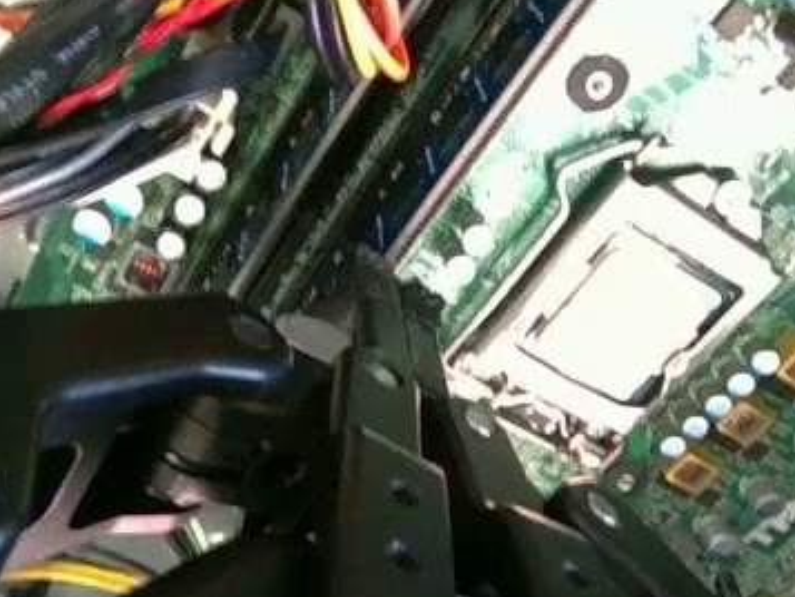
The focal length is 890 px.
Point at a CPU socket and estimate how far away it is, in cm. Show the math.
Pixel: (646, 279)
Opposite edges: (544, 401), (705, 210)
Size in the image = √((705 - 544)² + (401 - 210)²) = 250 px
Actual size ≈ 5.4 cm
Distance from the camera = focal length × actual size / size in the image = 890 × 5.4 / 250 = 19.2 cm
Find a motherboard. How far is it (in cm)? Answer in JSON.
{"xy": [695, 163], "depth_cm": 17.7}
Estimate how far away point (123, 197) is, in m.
0.175
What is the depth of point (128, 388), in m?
0.096
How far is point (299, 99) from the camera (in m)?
0.166
